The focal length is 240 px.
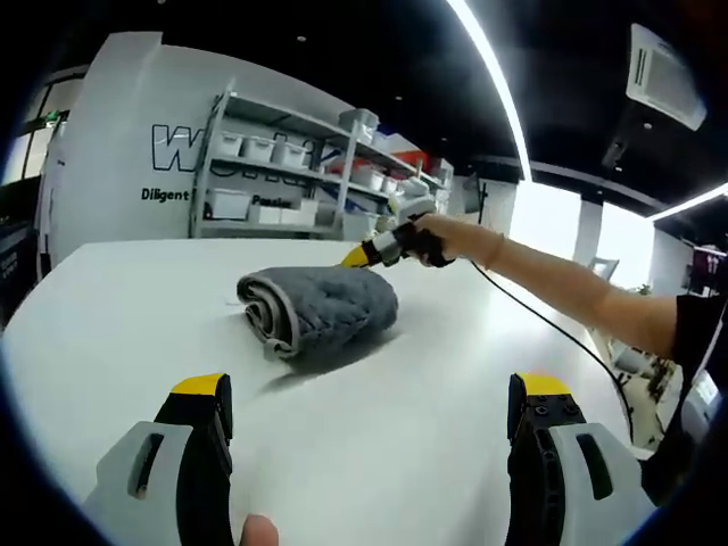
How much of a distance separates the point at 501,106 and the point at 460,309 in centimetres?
361.2

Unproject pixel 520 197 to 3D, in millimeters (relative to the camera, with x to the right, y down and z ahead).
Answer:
(3747, -1861, 4916)

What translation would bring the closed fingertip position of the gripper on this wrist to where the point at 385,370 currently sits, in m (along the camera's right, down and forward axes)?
(0.020, 0.056, 0.123)

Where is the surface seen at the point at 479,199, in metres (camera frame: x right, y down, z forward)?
(1.009, -0.666, 1.973)

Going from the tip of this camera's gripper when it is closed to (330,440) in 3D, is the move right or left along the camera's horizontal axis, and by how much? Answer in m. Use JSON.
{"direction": "left", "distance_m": 0.025}

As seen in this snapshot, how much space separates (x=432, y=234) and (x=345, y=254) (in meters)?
0.602

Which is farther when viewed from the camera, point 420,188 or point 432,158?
point 432,158

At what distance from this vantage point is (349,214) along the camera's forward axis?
2.545m

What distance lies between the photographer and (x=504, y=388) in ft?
0.748

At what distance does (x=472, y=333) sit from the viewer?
377mm

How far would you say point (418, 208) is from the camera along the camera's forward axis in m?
0.353

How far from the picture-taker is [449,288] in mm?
681

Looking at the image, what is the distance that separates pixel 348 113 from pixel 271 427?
3.266 meters

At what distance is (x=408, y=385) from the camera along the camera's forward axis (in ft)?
0.743

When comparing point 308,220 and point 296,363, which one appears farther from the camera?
point 308,220

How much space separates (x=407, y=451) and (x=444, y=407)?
6.8cm

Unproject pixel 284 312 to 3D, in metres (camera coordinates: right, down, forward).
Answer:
(-0.077, 0.036, 0.210)

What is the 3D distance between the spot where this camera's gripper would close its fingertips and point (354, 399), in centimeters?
9.4

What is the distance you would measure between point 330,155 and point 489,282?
2.831 m

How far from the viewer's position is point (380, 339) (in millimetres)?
317

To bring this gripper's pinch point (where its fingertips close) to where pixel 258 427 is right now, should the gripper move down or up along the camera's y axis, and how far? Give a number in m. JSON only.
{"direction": "down", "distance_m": 0.063}

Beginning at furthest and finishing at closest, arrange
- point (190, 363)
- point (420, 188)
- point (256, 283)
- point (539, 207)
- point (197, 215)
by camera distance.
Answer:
point (539, 207) → point (197, 215) → point (420, 188) → point (256, 283) → point (190, 363)

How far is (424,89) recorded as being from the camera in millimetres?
2576

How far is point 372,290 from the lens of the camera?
0.293 meters

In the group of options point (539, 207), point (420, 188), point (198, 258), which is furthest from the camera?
point (539, 207)

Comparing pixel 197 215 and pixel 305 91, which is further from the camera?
pixel 305 91

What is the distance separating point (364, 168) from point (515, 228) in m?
4.173
